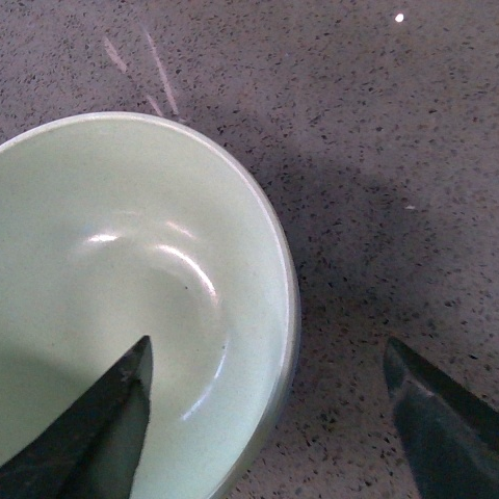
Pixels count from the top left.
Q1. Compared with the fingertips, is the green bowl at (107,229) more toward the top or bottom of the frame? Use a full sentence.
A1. The green bowl at (107,229) is closer to the top edge than the fingertips.

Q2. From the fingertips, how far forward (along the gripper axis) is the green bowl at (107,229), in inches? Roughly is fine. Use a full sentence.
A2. Along where the gripper points, the separation between its tips and the green bowl is 4 in.

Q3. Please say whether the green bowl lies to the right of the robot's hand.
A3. no

